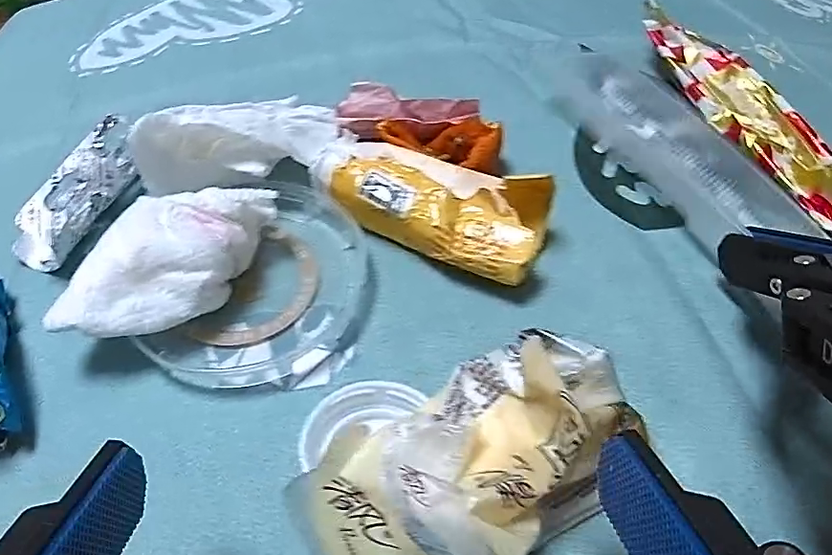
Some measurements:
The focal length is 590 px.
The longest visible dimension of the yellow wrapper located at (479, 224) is 8.1cm.
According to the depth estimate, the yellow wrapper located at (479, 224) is 19.7cm from the camera.
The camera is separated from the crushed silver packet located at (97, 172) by 22.3cm.
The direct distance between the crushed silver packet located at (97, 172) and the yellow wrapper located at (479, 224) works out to 15.5cm.
